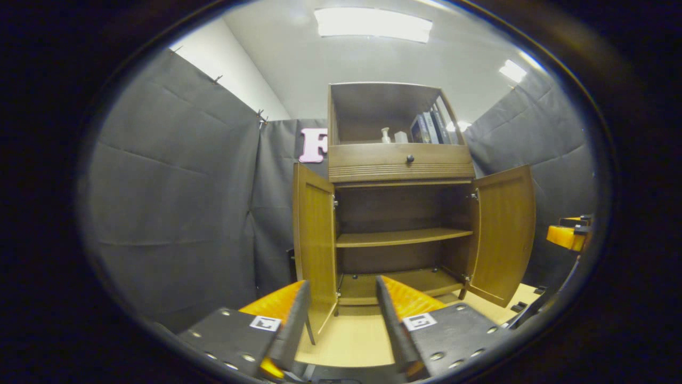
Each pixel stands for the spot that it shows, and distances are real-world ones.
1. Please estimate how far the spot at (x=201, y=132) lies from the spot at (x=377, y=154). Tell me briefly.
About 102.3 cm, straight-line.
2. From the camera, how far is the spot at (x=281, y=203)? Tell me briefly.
Roughly 127.6 cm from the viewpoint.
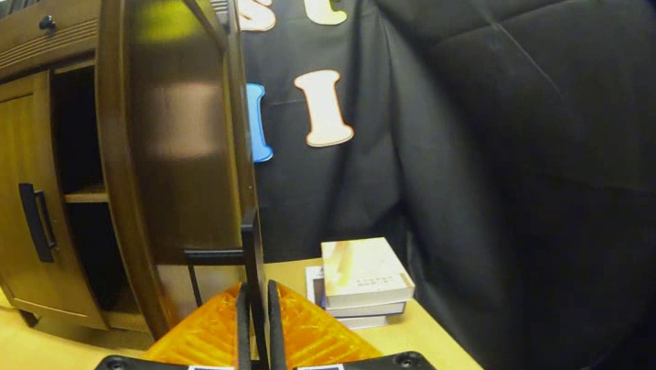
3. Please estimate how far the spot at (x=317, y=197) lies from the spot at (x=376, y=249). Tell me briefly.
About 46.8 cm, straight-line.
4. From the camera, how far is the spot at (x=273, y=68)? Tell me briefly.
Roughly 106.2 cm from the viewpoint.
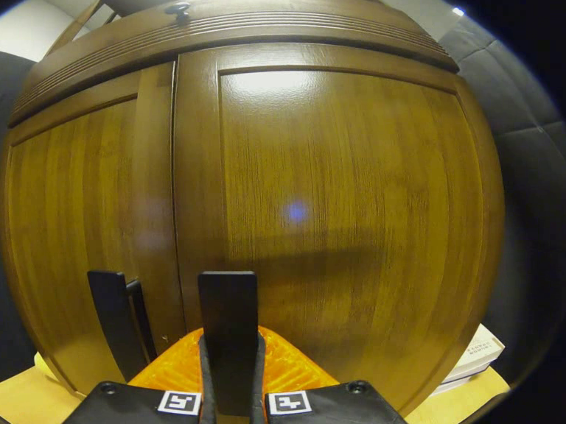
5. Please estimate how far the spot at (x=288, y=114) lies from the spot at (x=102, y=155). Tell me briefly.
About 14.3 cm, straight-line.
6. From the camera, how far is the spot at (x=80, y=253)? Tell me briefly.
Roughly 13.9 cm from the viewpoint.
